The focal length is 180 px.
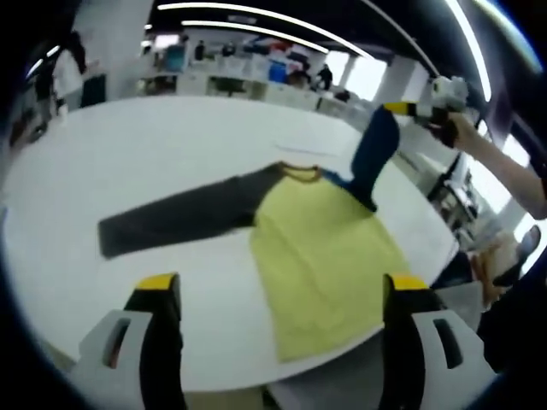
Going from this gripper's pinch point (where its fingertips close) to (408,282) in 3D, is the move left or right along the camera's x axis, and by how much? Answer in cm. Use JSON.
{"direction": "right", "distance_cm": 7.8}

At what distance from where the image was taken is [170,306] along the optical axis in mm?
69

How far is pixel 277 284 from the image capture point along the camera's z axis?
0.848 feet

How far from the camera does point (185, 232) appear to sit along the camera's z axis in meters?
0.273

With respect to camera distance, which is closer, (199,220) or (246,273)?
(246,273)

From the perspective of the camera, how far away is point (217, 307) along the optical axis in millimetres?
209

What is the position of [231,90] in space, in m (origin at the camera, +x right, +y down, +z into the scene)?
(-0.861, -1.909, 2.680)

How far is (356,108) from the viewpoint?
91.13 inches

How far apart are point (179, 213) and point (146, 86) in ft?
11.299

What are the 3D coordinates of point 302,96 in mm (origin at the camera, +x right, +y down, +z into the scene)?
(304, -1456, 2257)

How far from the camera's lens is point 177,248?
0.249 meters

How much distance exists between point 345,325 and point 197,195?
0.361 meters

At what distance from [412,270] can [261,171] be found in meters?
0.475

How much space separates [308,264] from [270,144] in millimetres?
423

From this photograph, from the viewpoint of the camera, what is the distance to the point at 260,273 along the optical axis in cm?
26.7

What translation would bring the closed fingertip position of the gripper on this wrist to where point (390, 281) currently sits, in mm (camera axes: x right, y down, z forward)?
(69, -1, -37)

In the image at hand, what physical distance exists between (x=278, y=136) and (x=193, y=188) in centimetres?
41.6

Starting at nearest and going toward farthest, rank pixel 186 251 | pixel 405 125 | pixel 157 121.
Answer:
pixel 186 251 < pixel 157 121 < pixel 405 125

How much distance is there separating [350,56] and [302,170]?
6.520 m

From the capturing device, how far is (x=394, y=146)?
0.311m

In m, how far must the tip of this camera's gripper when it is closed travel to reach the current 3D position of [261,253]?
0.175

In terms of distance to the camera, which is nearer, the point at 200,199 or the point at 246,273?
the point at 246,273

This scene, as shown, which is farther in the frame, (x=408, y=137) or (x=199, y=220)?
(x=408, y=137)

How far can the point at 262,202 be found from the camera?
0.374 m

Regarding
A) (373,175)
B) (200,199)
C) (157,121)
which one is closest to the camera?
(200,199)

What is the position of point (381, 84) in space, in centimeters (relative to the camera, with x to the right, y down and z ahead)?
(267.1, -307.3, 352.6)

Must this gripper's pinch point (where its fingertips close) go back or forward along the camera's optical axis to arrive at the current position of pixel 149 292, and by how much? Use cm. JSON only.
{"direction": "back", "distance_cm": 5.6}
